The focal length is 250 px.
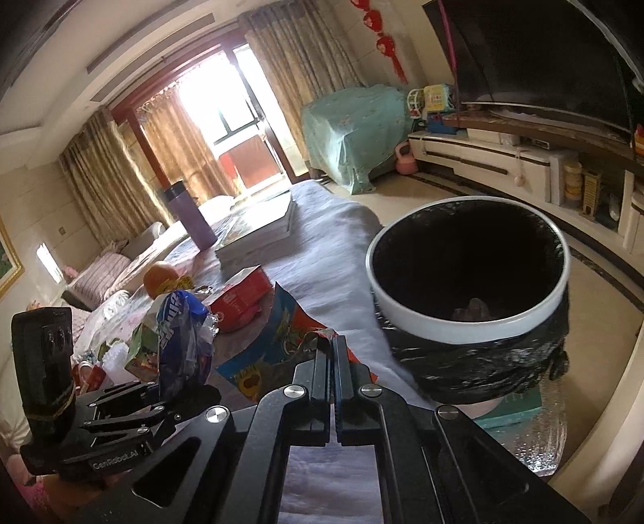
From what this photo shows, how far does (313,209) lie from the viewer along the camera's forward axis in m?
0.431

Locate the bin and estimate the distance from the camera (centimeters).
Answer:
(468, 327), 12.3 centimeters

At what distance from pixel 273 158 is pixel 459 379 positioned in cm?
341.2

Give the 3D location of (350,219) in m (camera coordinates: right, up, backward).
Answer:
(0.039, 0.059, -0.344)

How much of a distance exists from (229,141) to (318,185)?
10.206ft

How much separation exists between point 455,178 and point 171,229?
2.187 metres

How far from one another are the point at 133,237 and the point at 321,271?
2667 mm

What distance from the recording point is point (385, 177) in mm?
1683

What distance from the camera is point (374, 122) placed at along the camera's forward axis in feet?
4.732

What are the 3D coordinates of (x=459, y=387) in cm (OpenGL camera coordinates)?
(9.5, -8.5, -13.7)

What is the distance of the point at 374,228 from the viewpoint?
0.344 meters

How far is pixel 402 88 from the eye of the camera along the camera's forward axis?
1.465m

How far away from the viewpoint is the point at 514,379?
0.120 meters

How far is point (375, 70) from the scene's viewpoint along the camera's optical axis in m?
1.691

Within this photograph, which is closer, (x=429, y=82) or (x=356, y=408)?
(x=356, y=408)

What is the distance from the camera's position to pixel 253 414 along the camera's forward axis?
68mm

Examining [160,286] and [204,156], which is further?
[204,156]

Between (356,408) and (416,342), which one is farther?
(416,342)
